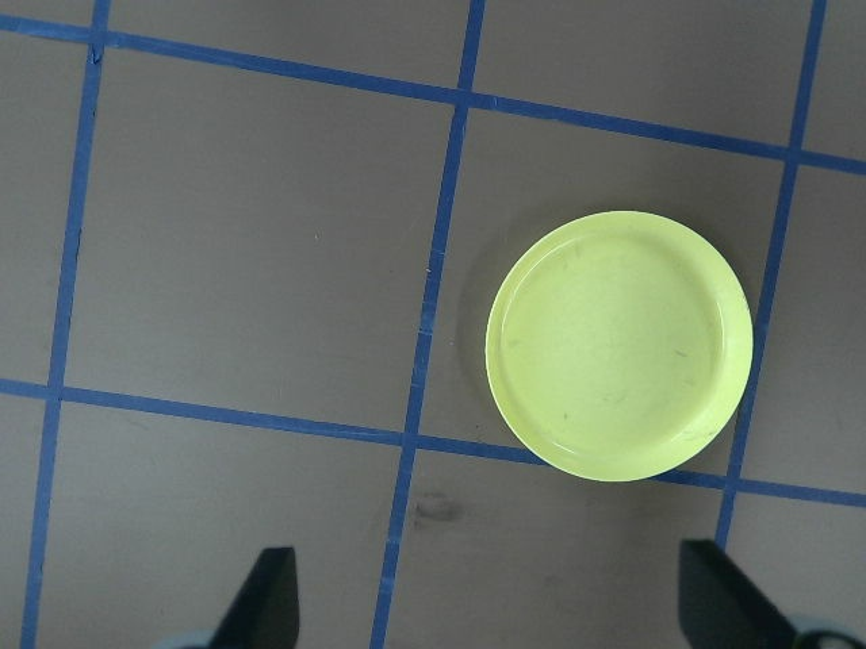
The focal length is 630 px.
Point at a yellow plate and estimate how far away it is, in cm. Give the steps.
Position in the image: (617, 348)
Edge pixels: (619, 211), (619, 480)
Span in the image = 480 − 211 = 269 px
Real span ≈ 18.5 cm
Distance from the camera = focal length × real span / span in the image = 630 × 18.5 / 269 = 43.3 cm
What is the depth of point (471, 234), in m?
0.428
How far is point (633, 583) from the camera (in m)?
0.457
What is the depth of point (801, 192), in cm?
43.8
